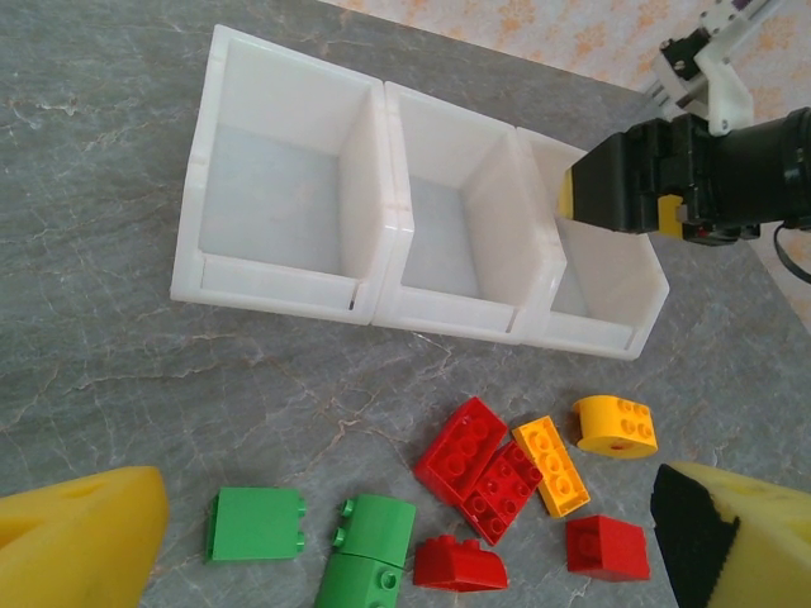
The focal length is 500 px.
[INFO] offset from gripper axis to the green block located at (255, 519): 0.07 metres left, then 0.12 metres down
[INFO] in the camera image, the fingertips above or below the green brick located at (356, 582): above
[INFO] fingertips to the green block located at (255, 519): 0.17 metres
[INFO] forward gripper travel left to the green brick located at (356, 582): 0.09 metres
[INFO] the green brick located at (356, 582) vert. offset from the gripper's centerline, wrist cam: 0.16 metres down
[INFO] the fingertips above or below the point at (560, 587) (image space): above
